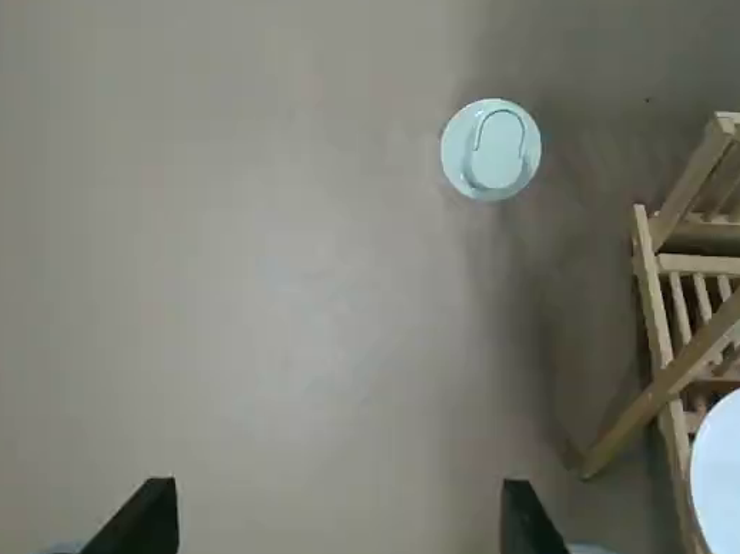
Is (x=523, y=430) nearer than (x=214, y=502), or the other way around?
(x=523, y=430)

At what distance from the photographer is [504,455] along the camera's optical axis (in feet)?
1.990

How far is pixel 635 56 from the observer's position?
52.3cm

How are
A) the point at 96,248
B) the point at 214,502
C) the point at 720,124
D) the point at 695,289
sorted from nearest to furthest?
the point at 720,124 → the point at 695,289 → the point at 96,248 → the point at 214,502

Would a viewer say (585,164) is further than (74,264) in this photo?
No

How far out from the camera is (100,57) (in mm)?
556

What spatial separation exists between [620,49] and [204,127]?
405 millimetres

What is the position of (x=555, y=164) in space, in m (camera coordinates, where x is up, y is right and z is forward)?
(0.110, 0.181, 0.546)

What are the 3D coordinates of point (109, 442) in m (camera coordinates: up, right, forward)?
(-0.193, -0.305, 0.633)

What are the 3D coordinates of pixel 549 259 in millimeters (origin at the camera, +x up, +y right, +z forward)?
(17, 183, 564)

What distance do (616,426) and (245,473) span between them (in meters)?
0.405

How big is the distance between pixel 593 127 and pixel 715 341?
0.823 ft

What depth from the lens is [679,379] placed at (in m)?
0.414

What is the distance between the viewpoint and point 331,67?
1.783 feet

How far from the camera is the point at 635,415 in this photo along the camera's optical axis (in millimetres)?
480

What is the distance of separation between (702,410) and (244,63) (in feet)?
1.705

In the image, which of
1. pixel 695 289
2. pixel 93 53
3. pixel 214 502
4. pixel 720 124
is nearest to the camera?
pixel 720 124

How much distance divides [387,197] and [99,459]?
45.3 centimetres

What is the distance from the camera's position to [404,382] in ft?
1.966

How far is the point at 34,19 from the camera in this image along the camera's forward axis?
0.554 m

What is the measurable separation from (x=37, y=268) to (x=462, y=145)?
1.646 feet

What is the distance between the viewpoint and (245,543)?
644 millimetres
